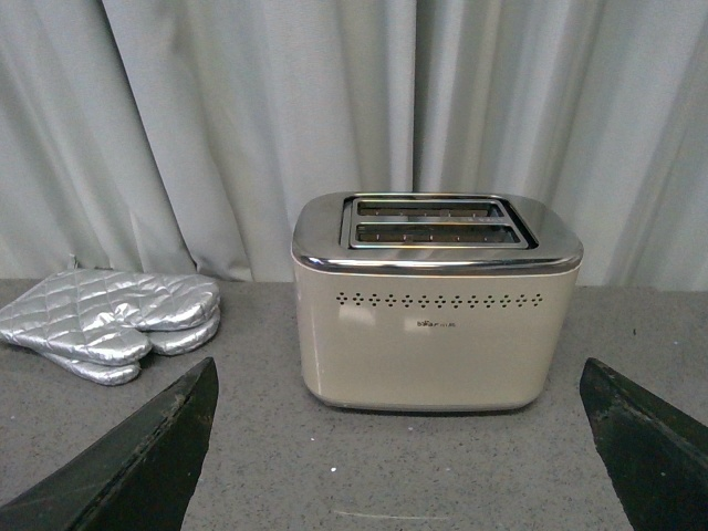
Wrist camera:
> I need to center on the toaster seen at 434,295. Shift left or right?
Right
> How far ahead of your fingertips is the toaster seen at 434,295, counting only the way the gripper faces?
Approximately 219 mm
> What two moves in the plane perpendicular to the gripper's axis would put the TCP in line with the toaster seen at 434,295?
55 mm to the right, 124 mm down
